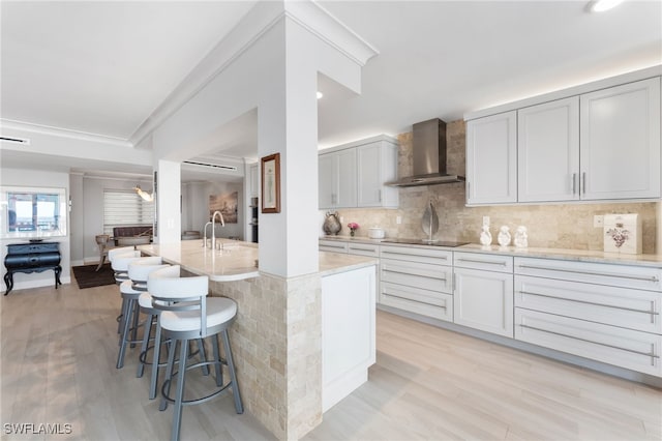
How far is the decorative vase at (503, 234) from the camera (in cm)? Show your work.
Edges: (504, 225), (504, 247)
Real size ≈ 25.4 cm
Size in the image = 247 - 225 = 22 px
Focal length ≈ 280 px
Depth = focal length * real size / size in the image = 280 * 25.4 / 22 = 323.3 cm
